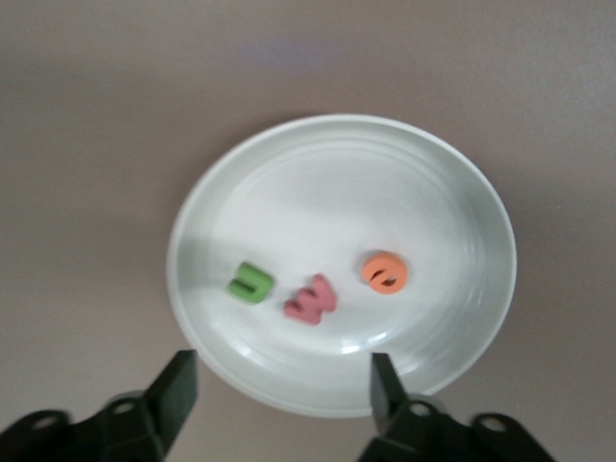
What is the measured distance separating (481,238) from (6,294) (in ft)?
1.051

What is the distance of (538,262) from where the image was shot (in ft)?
0.770

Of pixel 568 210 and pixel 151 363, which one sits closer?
pixel 568 210

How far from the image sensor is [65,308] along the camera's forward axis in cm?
26.4

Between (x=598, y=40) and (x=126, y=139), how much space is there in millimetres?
257

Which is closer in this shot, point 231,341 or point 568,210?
point 568,210

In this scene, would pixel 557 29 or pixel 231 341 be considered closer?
pixel 557 29

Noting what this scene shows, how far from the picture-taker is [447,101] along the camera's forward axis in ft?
0.657

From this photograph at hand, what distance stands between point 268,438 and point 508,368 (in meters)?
0.198

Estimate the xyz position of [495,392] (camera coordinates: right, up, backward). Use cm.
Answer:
(13.9, -12.0, -27.8)

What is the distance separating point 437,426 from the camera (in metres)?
0.103

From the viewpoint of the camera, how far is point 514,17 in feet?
0.602

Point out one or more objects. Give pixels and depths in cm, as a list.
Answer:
- plate (367,192): 21.5 cm

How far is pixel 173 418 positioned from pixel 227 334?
127mm

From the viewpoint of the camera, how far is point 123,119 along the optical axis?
0.690 feet

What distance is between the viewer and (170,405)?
12.5 centimetres

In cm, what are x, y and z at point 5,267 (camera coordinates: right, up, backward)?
(-20.9, -2.4, -25.3)

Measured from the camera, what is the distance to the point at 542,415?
0.285m
